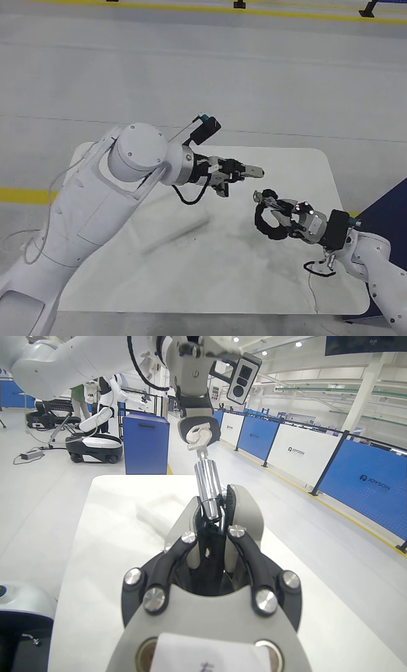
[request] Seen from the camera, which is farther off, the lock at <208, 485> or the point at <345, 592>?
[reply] The point at <345, 592>.
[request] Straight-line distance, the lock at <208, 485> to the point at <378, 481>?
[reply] ~10.1 feet.
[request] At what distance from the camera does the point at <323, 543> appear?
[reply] ~5.5 feet.
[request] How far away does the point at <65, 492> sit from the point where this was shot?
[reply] ~5.3 feet.
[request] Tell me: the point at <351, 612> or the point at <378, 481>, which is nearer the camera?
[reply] The point at <351, 612>.
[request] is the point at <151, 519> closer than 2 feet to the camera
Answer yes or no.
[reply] Yes.
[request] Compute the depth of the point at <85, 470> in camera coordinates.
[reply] ~6.9 feet.
